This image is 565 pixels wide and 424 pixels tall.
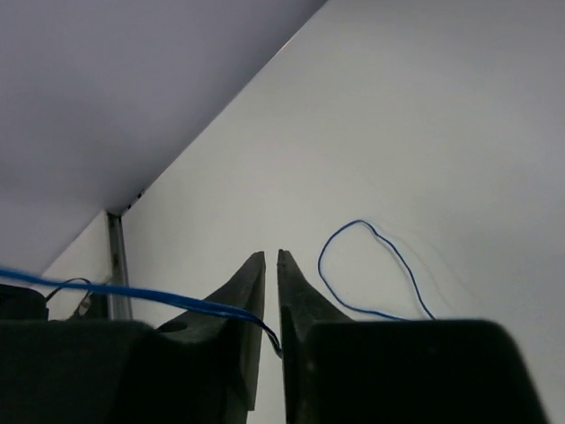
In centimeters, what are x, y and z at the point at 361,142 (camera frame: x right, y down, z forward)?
(8.2, -7.2, 36.7)

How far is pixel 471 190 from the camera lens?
10.80 inches

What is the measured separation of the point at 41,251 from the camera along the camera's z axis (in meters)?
0.70

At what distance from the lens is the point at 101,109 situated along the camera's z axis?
57.9 cm

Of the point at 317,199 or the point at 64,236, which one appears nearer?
the point at 317,199

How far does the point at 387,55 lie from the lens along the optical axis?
0.40m

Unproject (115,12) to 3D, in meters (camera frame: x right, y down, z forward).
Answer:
(-0.241, -0.288, 0.508)

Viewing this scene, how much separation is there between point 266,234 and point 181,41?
372 mm

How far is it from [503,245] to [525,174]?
0.06m

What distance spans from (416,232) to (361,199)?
0.07m

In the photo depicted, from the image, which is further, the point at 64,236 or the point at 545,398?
the point at 64,236

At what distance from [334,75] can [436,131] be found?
0.18 metres

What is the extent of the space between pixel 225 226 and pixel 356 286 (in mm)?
198

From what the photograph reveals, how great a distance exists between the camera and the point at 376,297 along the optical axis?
0.28m

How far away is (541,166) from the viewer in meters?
0.25

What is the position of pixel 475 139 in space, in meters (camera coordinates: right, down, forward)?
(0.160, -0.060, 0.291)

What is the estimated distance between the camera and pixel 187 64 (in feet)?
1.92

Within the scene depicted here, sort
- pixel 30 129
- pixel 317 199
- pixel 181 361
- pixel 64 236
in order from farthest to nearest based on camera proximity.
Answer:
pixel 64 236 > pixel 30 129 > pixel 317 199 > pixel 181 361

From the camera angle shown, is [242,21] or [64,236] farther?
[64,236]

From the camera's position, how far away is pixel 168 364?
41 mm

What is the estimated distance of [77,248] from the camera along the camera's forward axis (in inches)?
26.41

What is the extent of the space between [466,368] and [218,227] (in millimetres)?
426

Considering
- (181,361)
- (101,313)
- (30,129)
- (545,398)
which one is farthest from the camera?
(30,129)
